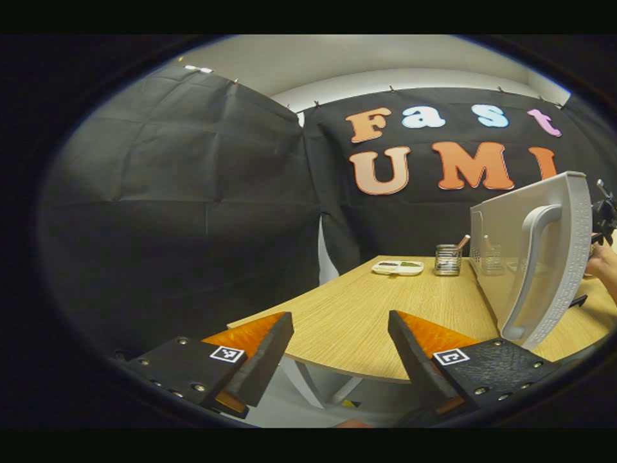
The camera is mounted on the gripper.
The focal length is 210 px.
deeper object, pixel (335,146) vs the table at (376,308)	pixel (335,146)
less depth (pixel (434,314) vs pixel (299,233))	pixel (434,314)
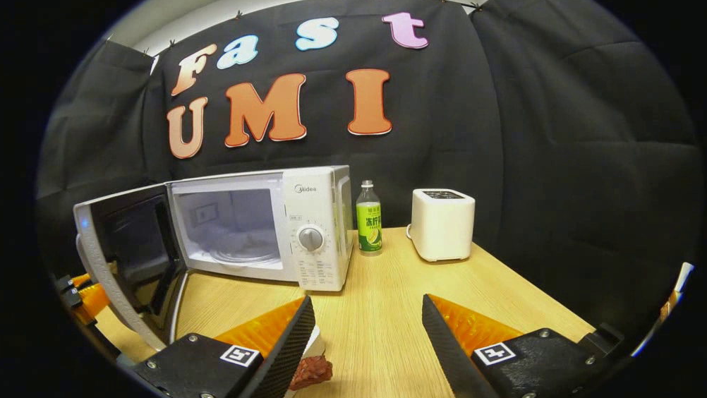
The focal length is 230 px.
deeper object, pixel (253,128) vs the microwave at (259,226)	pixel (253,128)
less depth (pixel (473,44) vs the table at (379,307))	table at (379,307)
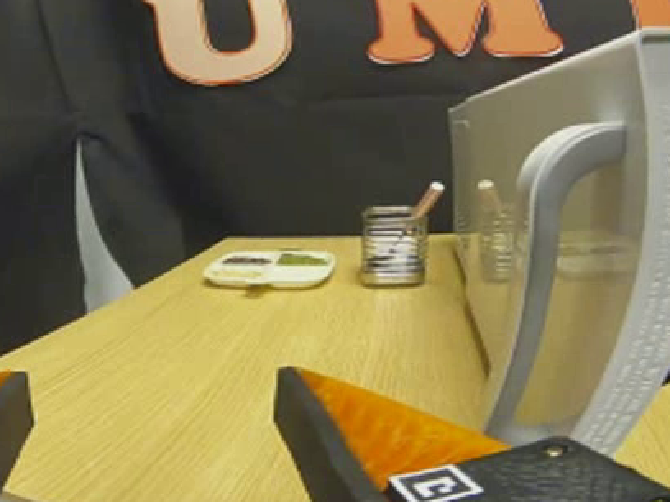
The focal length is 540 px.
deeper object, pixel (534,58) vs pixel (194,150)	pixel (194,150)
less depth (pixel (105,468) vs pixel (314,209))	pixel (105,468)
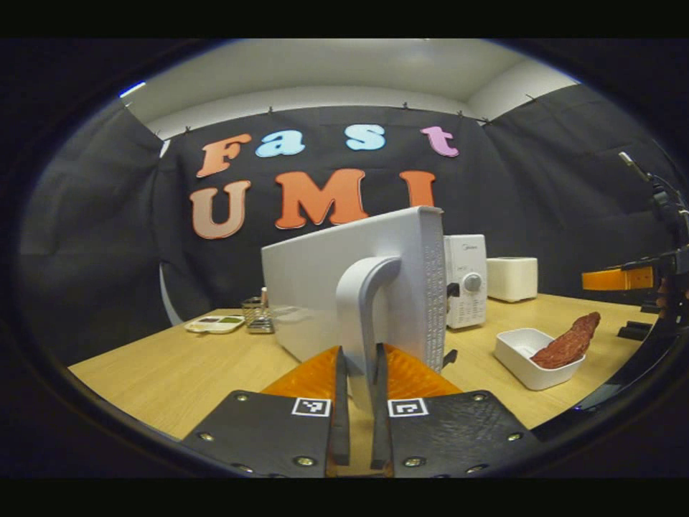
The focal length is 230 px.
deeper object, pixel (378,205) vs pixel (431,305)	pixel (378,205)
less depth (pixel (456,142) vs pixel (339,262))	pixel (339,262)
